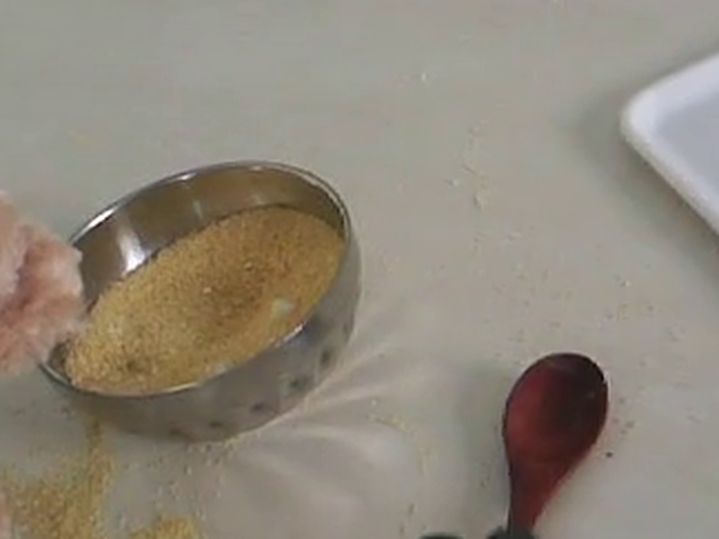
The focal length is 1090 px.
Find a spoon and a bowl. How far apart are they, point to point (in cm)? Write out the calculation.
Spoon: at (555, 411), depth ~ 42.6 cm
Bowl: at (234, 400), depth ~ 41.0 cm
Gap in the image plane ~ 12.2 cm
Depth gap = 42.6 - 41.0 = 1.6 cm
Total distance = sqrt(gap in the image plane**2 + depth gap**2) = sqrt(12.2**2 + 1.6**2) = 12.3 cm
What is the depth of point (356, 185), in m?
0.568
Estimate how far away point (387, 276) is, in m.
0.516
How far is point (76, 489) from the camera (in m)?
0.466
